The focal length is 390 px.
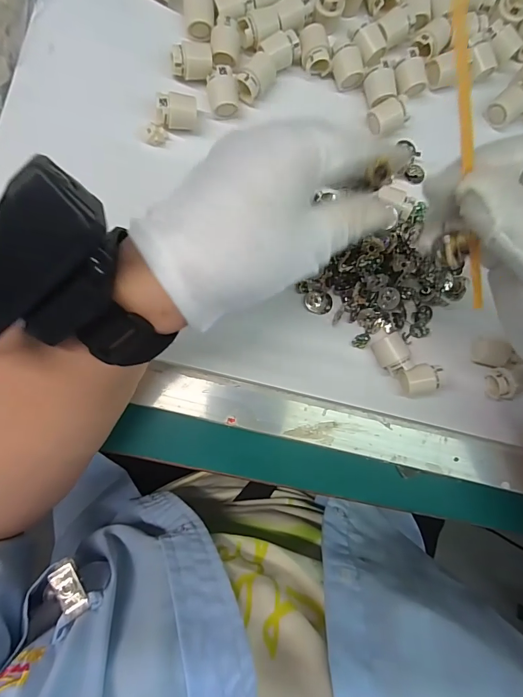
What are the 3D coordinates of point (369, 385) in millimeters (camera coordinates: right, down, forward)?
(76, 26, 272)

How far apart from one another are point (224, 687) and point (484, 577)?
121.6 centimetres

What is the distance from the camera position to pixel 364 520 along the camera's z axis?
33.3 cm

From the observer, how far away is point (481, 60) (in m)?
0.28

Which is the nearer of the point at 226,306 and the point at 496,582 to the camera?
the point at 226,306

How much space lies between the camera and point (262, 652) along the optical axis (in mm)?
181

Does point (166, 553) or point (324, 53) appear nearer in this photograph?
point (166, 553)

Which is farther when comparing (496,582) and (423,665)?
(496,582)

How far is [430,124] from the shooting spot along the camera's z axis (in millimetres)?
292

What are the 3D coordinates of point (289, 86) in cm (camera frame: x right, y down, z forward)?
(2.1, -19.4, 28.6)

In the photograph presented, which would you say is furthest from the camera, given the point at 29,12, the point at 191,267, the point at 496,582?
the point at 496,582

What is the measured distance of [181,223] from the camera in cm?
15.5

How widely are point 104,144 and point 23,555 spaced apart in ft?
0.90

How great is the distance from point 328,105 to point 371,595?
1.080 feet

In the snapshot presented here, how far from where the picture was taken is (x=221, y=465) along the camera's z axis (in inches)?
15.21

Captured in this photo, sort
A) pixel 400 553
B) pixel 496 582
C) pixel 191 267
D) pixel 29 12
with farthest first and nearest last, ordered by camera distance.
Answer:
pixel 496 582, pixel 400 553, pixel 29 12, pixel 191 267

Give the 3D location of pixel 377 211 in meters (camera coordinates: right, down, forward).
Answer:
(0.055, -0.065, 0.184)

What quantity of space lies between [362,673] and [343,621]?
0.02 metres

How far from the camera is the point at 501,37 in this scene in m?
0.28

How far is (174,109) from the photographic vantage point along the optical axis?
0.26 metres

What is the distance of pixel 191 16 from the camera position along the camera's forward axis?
0.27m

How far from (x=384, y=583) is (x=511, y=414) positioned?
14.7 cm

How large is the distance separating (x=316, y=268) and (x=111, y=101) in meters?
0.22
